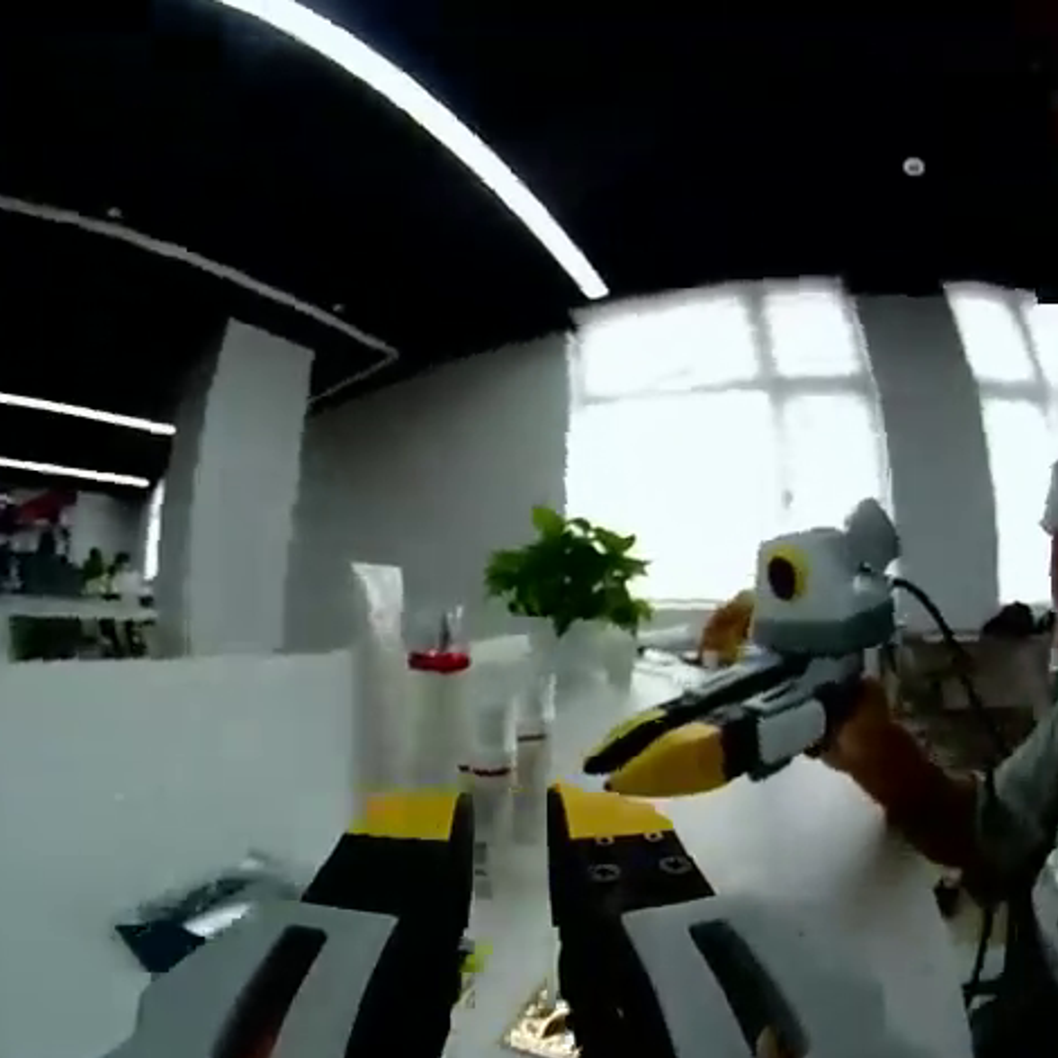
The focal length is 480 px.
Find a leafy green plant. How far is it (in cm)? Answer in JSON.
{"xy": [570, 572], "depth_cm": 99.4}
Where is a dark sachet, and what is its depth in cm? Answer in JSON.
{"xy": [205, 915], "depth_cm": 16.0}
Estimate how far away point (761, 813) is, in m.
0.313
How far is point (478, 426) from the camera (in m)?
3.072
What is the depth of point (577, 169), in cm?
168.3
